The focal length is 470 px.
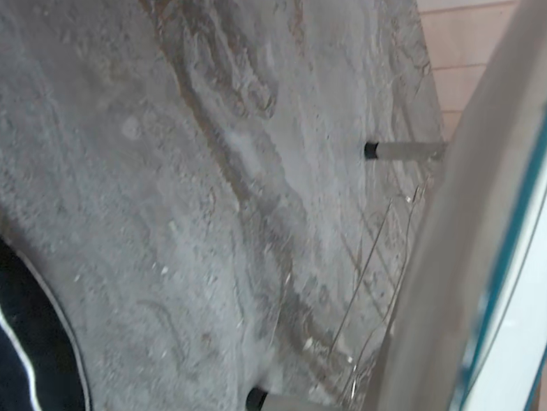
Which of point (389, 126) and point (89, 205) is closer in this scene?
point (89, 205)

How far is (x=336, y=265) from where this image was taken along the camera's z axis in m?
0.406

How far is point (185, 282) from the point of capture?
10.91 inches

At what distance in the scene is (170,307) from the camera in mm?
270

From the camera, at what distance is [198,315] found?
11.26 inches

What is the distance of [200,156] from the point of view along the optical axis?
0.277m

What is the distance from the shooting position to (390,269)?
1.642ft

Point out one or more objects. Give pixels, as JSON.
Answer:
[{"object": "plate", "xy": [516, 219]}]

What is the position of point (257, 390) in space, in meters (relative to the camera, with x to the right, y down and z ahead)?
(-0.007, 0.114, 0.327)

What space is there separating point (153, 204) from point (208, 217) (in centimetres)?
3.8

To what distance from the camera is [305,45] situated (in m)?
0.346

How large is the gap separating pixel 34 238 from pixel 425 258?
18.4 centimetres

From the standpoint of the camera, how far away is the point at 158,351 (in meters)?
0.266

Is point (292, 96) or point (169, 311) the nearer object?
point (169, 311)

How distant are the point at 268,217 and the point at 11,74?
168mm

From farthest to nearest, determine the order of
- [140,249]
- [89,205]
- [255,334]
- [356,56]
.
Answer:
1. [356,56]
2. [255,334]
3. [140,249]
4. [89,205]

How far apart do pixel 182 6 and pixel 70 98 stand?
0.077m

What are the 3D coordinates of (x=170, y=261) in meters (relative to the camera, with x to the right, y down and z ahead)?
(-0.051, 0.027, 0.267)
